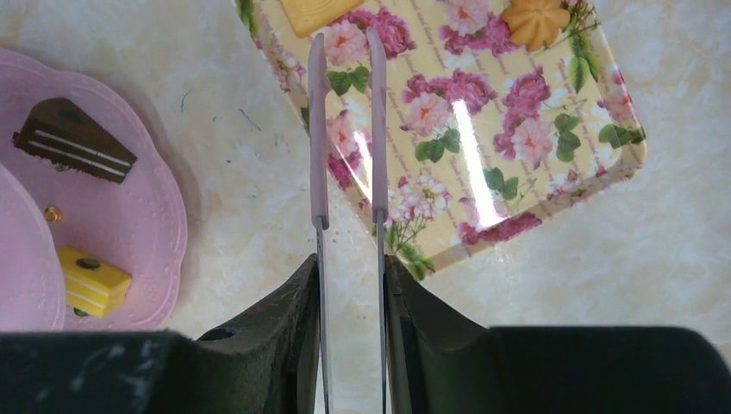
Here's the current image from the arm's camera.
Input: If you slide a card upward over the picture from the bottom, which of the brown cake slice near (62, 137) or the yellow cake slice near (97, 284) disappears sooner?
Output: The yellow cake slice
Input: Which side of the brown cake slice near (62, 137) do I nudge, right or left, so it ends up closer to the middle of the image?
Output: Left
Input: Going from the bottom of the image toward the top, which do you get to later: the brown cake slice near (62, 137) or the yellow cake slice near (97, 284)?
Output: The brown cake slice
